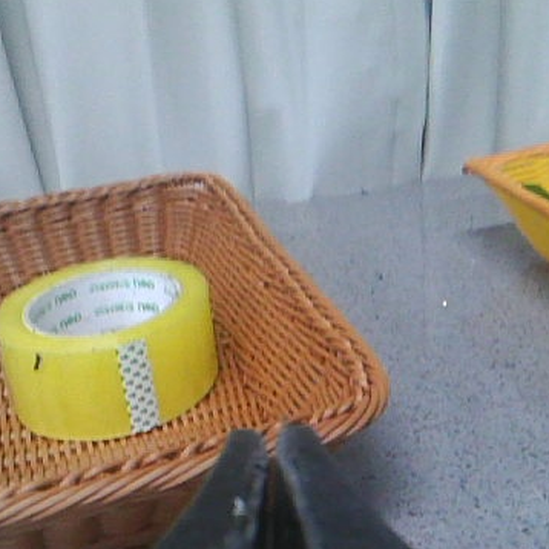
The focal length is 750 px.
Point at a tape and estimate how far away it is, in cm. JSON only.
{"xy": [108, 341], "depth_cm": 35.0}
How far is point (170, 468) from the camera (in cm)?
26.3
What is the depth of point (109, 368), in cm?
34.9
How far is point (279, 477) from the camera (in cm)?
9.3
